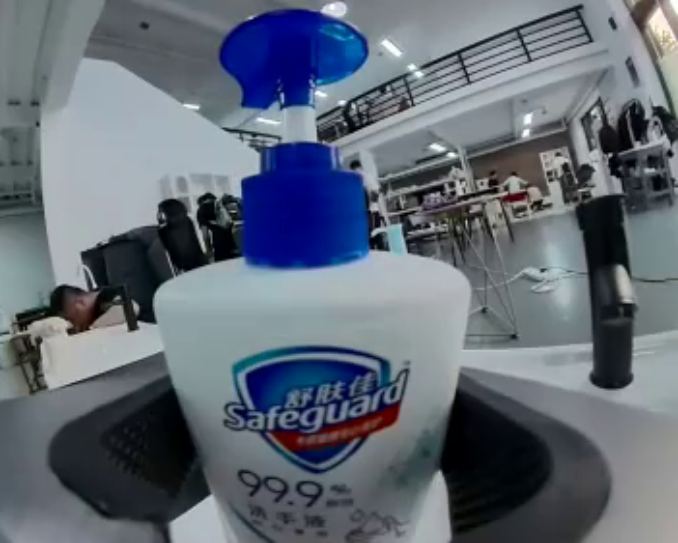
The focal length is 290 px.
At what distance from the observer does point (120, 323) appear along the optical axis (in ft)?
3.61

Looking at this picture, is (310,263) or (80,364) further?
(80,364)

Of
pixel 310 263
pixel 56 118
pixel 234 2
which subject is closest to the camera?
pixel 310 263

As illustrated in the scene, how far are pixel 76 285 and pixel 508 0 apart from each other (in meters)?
7.94

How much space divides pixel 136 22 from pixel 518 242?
25.866ft

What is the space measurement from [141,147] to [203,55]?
4.63 meters

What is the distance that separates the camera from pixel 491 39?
4166 mm

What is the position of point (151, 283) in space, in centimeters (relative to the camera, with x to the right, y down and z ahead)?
(-148.8, 13.0, 209.5)

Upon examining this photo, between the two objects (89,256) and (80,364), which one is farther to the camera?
(89,256)

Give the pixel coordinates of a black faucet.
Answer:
(603, 296)

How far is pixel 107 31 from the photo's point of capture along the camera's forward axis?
371.2 centimetres

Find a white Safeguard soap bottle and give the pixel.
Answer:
[317, 393]

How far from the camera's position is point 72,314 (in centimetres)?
111.6

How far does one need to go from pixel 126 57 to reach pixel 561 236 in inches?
340.50

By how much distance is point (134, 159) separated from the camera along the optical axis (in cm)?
289.3

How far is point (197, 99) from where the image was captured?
690.5 centimetres

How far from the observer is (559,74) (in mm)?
3785

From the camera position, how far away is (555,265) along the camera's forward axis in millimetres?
1994

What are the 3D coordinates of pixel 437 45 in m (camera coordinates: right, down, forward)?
(2.291, -4.926, 5.171)
